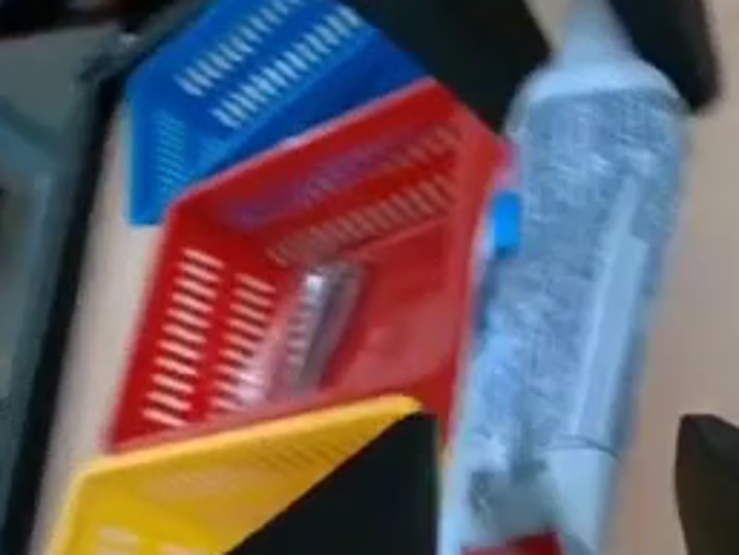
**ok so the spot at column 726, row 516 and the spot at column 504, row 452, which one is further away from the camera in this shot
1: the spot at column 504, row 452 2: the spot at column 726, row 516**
1

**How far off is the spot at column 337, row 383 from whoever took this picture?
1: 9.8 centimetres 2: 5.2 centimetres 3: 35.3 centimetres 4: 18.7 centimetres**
3

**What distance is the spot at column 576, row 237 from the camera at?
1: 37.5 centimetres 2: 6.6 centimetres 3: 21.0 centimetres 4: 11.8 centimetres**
4

